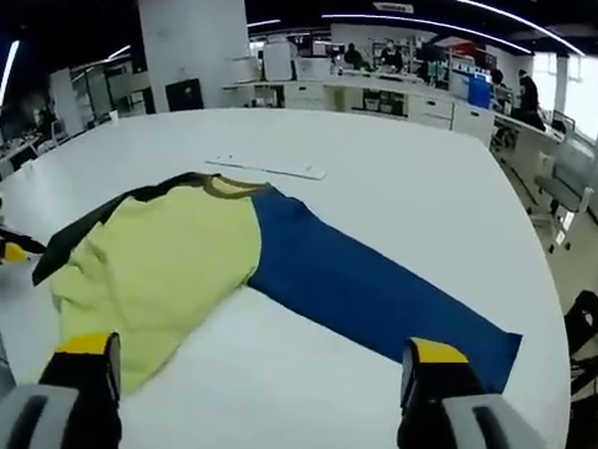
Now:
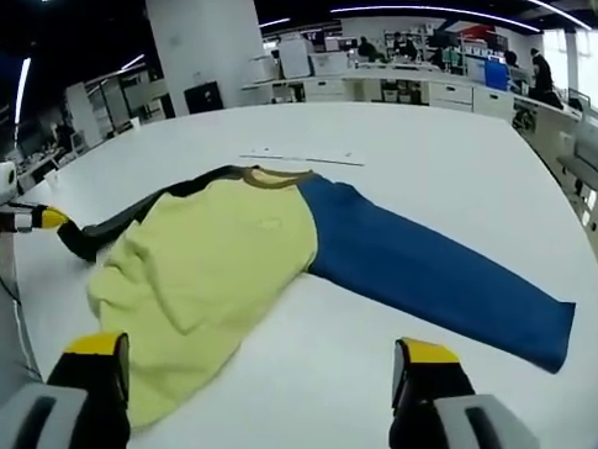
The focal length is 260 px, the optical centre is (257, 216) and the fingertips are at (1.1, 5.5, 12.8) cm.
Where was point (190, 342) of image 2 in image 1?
[136, 341]
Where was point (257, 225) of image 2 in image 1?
[208, 234]
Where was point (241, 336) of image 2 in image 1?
[180, 339]
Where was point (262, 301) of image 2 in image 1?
[202, 308]
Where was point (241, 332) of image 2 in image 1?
[180, 335]
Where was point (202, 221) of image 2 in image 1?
[160, 227]
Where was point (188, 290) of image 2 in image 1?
[139, 293]
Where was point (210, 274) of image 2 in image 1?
[159, 280]
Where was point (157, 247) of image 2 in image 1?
[115, 250]
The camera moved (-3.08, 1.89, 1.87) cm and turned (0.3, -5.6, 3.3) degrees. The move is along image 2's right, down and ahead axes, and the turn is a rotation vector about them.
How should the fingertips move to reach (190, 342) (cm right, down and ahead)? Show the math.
In image 1: (136, 341)
Lens distortion: too large to triangulate
Depth ≈ 20.7 cm
Right of the camera ≈ -5.9 cm
Down from the camera ≈ 11.1 cm
From the fingertips = (right, down, depth) - fingertips = (-5.9, 11.1, 20.7) - (1.1, 5.5, 12.8) = (-7.0, 5.6, 7.9) cm
Would closing now pinch that exact spot? no
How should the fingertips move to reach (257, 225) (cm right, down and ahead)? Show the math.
In image 1: (208, 234)
Lens distortion: small
Corrected for the turn = (208, 234) rotated by (-0.3, 5.6, -3.3) degrees = (235, 237)
Shift in x = 235 - 257 = -22 px
Pixels from centre = 235 - 257 = -22 px
Depth = (focal length × move right - pixels from centre × move ahead) / shift = (260 × (-3.08) - (-22) × 1.87) / (-22) = (-800.8 - (-41.14)) / (-22) = -759.66 / (-22) = 34.5 cm
Right of the camera = (x - centre x) × depth / focal length = (257 - 257) × 34.5 / 260 = 0.0 cm
Down from the camera = (y - centre y) × depth / focal length = (225 - 216) × 34.5 / 260 = 1.2 cm
From the fingertips = (right, down, depth) - fingertips = (0.0, 1.2, 34.5) - (1.1, 5.5, 12.8) = (-1.1, -4.3, 21.7) cm
Would closing now pinch that exact spot? no
